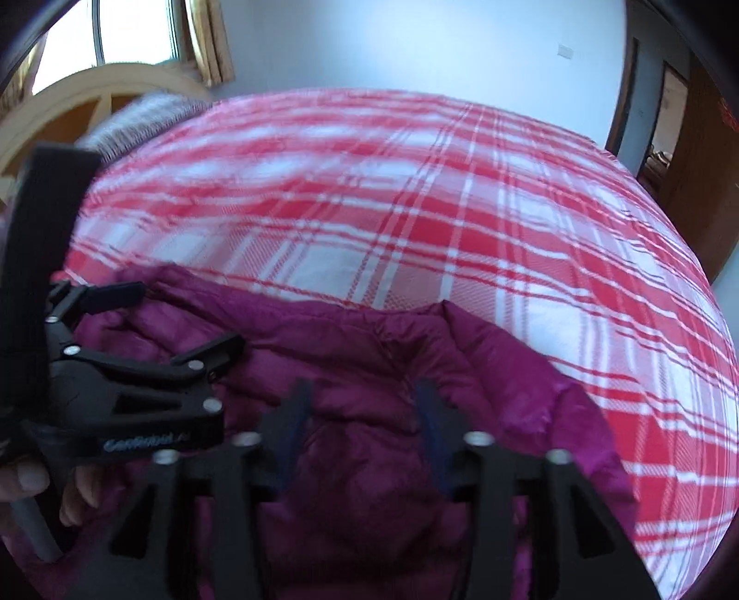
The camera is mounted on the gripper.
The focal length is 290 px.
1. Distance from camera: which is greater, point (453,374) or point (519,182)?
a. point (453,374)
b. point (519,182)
b
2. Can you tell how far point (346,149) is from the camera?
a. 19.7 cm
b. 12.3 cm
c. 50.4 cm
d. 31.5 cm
d
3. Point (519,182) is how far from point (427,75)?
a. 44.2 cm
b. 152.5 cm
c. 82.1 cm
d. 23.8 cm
b
